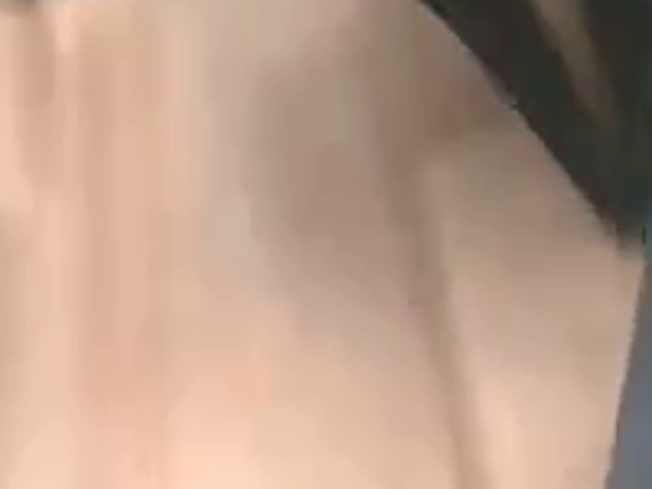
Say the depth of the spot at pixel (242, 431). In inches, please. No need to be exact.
8 in or so.
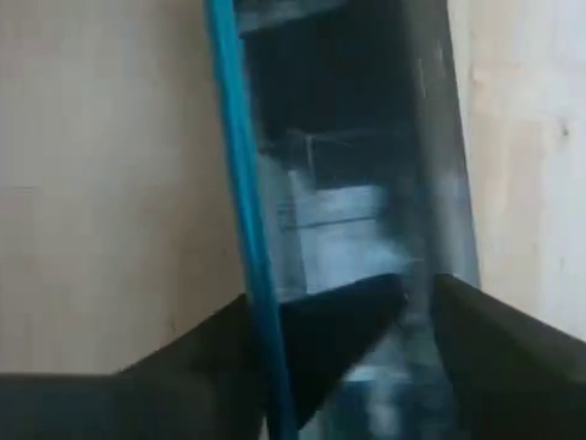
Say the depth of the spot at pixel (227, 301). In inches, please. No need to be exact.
5 in or so.
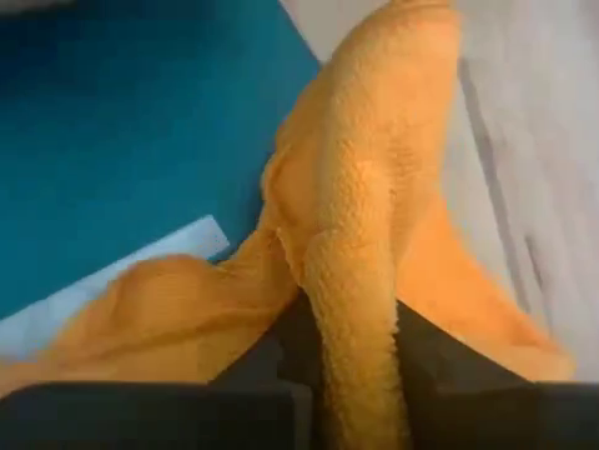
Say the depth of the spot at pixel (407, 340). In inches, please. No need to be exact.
3 in or so.
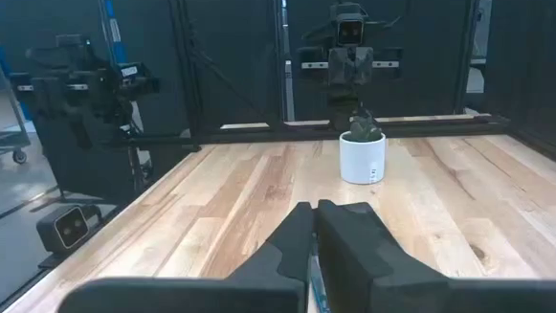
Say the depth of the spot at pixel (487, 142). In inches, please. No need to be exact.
25 in or so.
